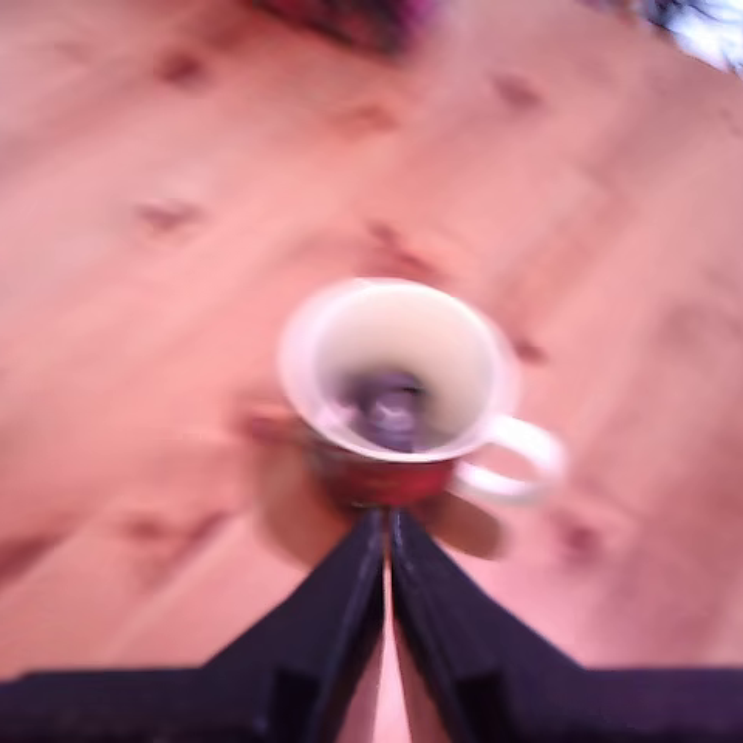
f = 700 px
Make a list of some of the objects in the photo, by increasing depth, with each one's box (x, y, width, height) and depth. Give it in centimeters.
- white mug: [279, 279, 286, 227]; 30.0 cm
- dark purple object: [348, 370, 78, 82]; 30.9 cm

